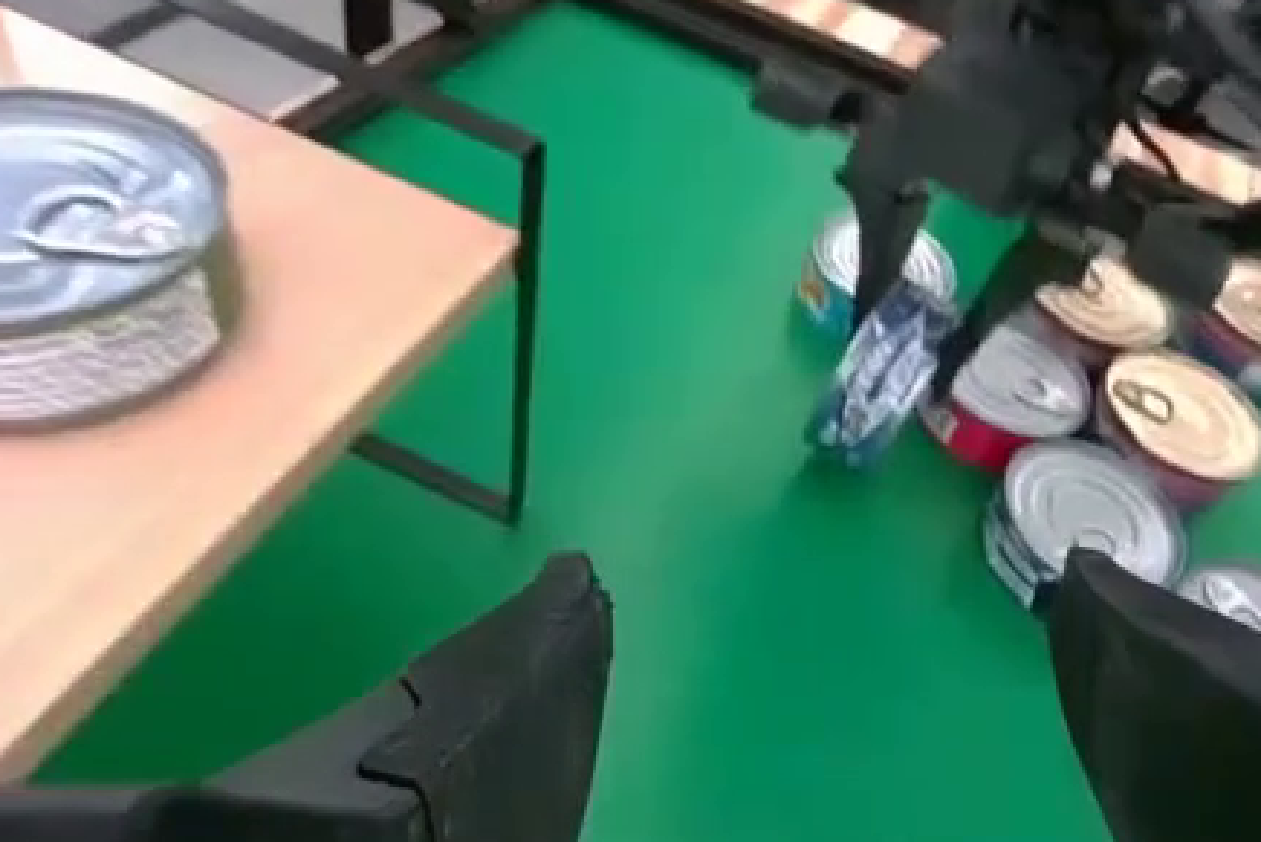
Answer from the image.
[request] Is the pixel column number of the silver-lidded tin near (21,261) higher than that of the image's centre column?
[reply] no
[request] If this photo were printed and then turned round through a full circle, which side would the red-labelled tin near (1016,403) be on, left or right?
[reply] right
